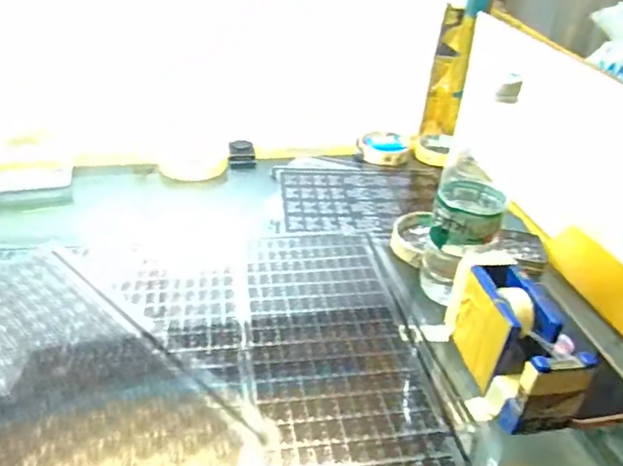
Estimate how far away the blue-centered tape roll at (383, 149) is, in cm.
81.7
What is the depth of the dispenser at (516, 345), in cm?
42.6
